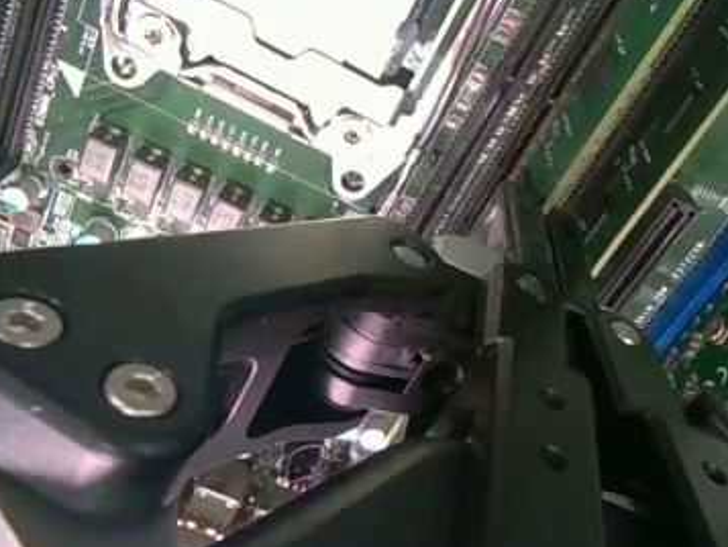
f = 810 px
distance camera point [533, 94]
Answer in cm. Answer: The depth is 17cm.
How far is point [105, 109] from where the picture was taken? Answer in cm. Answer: Around 19cm.
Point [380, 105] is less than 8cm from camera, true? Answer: no
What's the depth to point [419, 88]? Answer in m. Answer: The camera is 0.18m from point [419, 88].
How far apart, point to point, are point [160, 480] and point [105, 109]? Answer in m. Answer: 0.14m or so.
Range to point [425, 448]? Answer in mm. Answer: It's 89mm away.
